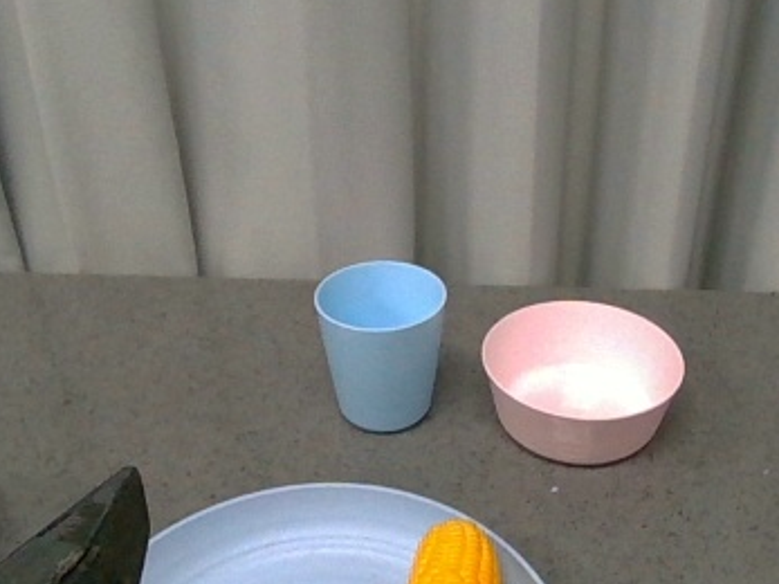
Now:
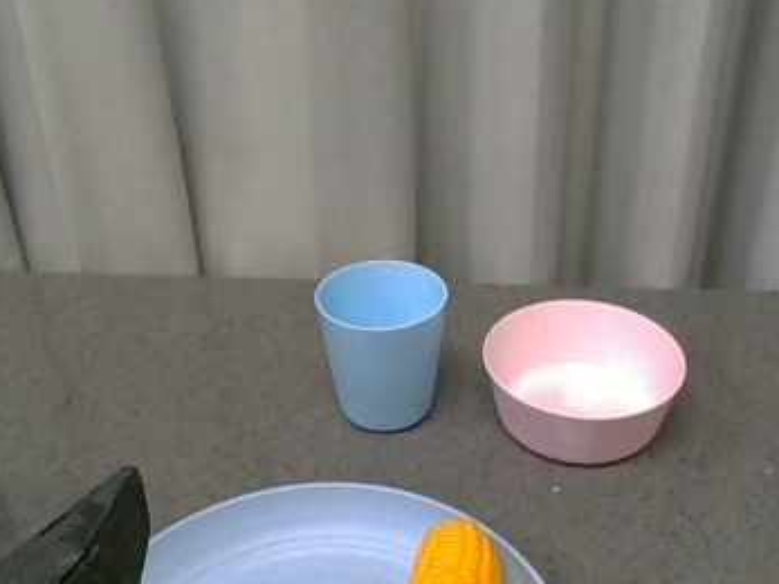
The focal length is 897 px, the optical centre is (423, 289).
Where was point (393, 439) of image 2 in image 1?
[392, 439]
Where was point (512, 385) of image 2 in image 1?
[511, 386]
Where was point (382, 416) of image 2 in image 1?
[381, 417]
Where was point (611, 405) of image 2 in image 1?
[610, 406]
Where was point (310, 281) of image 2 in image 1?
[309, 282]
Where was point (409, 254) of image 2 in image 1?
[408, 256]
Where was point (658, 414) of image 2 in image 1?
[657, 415]
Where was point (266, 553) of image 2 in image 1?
[265, 553]
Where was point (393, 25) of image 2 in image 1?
[393, 27]
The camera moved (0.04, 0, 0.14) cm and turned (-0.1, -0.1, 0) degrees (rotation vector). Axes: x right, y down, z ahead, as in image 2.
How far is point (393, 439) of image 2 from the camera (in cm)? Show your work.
Same point in image 1: (392, 439)
Lens distortion: small
With the camera's turn undone = (392, 439) rotated by (0.1, 0.1, 0) degrees = (394, 437)
Parallax in y = 437 − 439 = -2 px, too small to triangulate
Depth by eye ≈ 54.5 cm
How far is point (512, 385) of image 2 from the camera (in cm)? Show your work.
Same point in image 1: (511, 386)
Lens distortion: small
With the camera's turn undone = (511, 386) rotated by (0.1, 0.1, 0) degrees = (513, 384)
Parallax in x = 513 − 512 = 1 px, too small to triangulate
Depth by eye ≈ 57.0 cm
